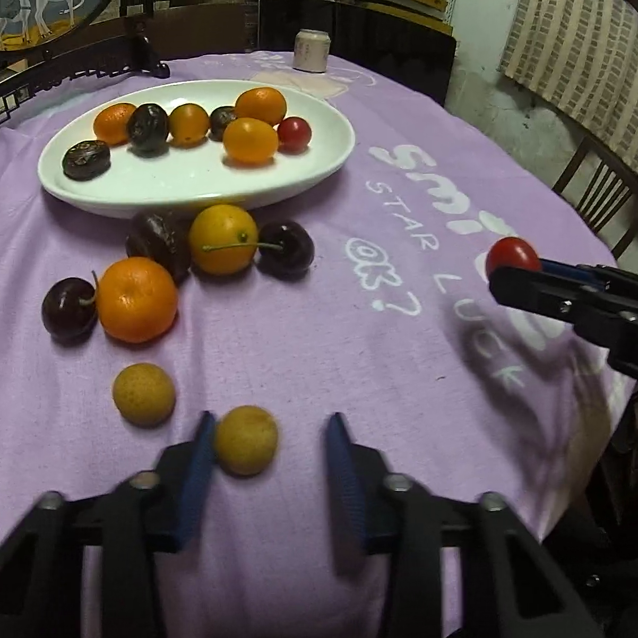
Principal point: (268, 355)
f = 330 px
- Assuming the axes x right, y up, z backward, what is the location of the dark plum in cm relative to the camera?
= -5.0, 4.3, -13.7
